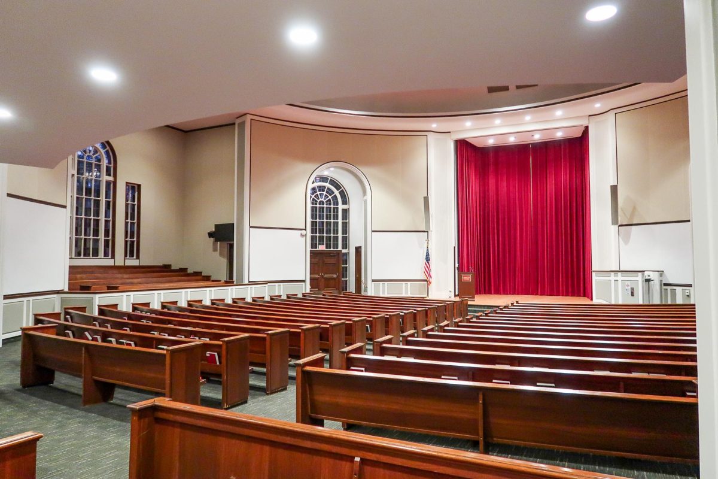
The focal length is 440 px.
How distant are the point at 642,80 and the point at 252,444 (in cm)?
511

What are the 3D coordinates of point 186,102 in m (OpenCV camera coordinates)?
(-1.91, -1.52, 4.93)

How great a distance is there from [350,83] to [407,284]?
31.3ft

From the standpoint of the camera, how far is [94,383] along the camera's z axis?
3770 mm

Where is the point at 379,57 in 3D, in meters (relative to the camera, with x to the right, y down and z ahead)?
(0.18, -1.59, 3.88)

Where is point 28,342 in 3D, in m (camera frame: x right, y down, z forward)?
(-3.24, 1.01, 4.36)

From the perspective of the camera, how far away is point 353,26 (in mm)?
3289

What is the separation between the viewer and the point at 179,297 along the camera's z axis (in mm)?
9695

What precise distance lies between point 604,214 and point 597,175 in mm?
1082

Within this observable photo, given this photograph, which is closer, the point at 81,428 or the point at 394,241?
the point at 81,428

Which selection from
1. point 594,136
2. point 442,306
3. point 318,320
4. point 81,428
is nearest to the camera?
point 81,428

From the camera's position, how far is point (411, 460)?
4.72 feet

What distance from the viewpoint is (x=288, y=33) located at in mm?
3393

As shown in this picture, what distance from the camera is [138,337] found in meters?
4.12

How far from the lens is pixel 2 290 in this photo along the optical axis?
6.63 meters

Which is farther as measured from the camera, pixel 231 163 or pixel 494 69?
pixel 231 163

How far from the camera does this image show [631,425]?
2.06 meters

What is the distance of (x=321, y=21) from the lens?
320cm

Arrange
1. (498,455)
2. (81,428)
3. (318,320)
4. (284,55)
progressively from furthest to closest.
1. (318,320)
2. (284,55)
3. (81,428)
4. (498,455)

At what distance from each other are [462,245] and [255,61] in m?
11.0

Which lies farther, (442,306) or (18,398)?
(442,306)

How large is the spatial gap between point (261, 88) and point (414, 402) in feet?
11.7

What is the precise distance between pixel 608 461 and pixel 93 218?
12269mm
